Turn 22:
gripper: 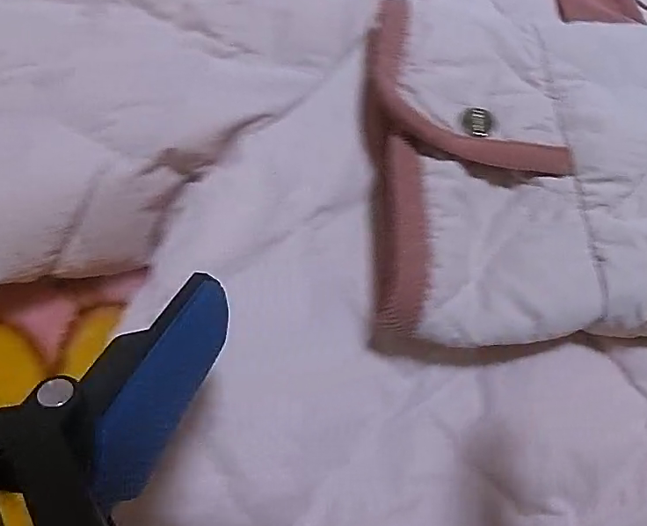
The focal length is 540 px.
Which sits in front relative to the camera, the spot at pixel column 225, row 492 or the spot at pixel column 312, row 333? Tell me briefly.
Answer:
The spot at pixel column 225, row 492, it seems.
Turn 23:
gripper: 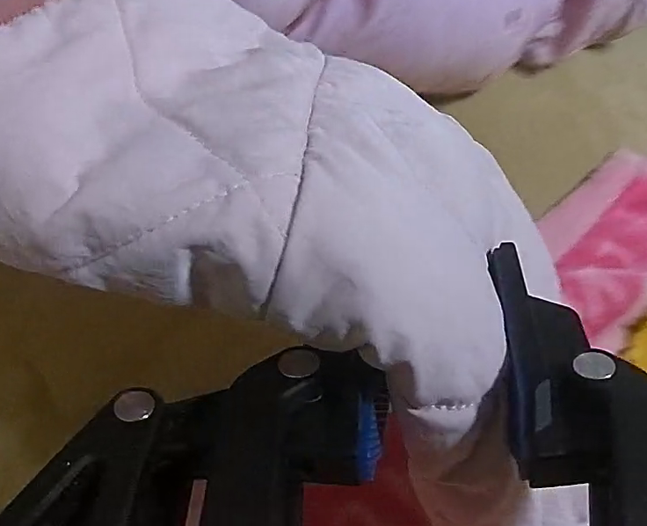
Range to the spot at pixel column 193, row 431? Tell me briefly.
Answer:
Its depth is about 0.081m.
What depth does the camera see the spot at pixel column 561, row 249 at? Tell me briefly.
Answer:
Approximately 0.435m.
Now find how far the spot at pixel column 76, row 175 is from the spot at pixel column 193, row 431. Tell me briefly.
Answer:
Around 0.045m, point to point.
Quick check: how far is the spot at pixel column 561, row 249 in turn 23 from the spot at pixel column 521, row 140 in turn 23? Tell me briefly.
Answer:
Just about 0.179m.
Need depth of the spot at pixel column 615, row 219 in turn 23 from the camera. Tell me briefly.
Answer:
0.497m from the camera.
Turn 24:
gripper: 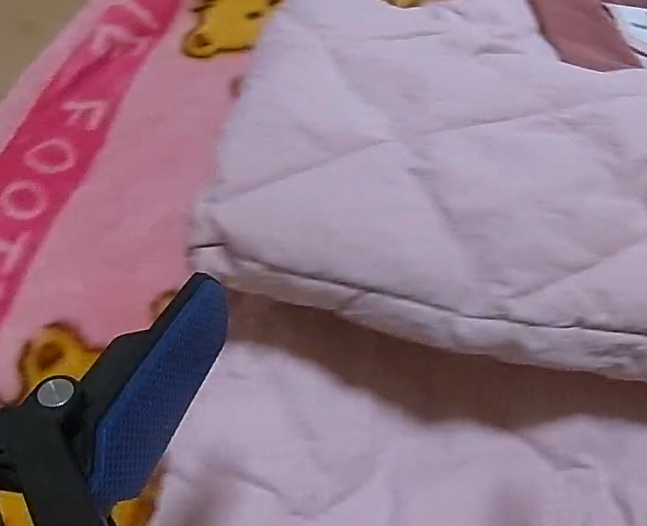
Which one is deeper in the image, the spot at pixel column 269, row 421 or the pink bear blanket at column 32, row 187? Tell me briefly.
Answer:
It's the pink bear blanket at column 32, row 187.
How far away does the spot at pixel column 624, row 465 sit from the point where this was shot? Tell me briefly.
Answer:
I'd estimate 0.179m.
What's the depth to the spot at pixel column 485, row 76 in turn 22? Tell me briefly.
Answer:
Approximately 0.206m.
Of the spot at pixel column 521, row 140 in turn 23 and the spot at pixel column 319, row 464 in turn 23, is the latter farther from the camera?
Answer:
no
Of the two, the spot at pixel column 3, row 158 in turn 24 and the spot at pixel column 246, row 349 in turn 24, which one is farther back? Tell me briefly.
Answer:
The more distant is the spot at pixel column 3, row 158 in turn 24.
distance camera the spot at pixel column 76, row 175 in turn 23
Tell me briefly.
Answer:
Its depth is about 0.084m.
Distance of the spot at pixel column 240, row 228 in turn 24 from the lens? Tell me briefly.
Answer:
About 0.191m from the camera.
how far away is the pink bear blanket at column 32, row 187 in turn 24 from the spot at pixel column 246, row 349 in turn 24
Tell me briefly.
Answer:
Roughly 0.215m in a straight line.
